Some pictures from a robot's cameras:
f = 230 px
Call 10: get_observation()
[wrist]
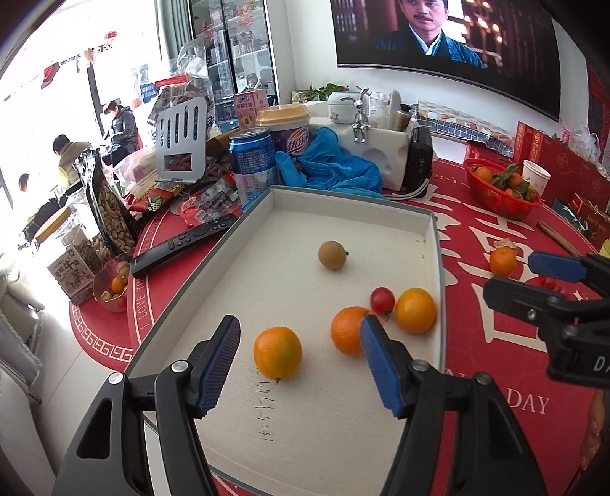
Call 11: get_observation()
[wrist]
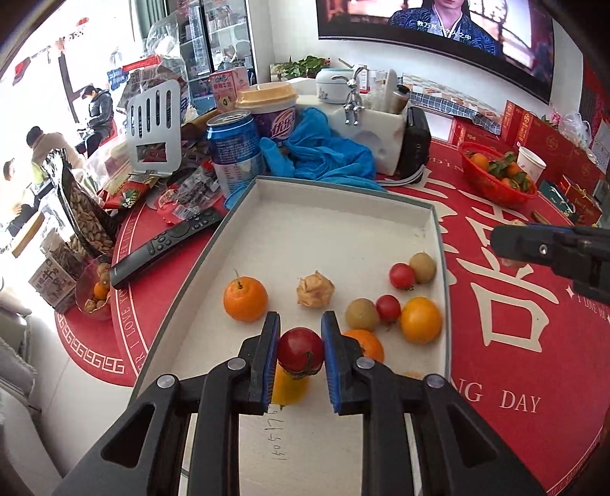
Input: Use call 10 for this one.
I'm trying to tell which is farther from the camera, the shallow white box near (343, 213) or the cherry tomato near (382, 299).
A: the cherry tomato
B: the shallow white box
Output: B
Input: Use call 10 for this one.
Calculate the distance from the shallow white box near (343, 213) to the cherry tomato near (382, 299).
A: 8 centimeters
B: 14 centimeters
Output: B
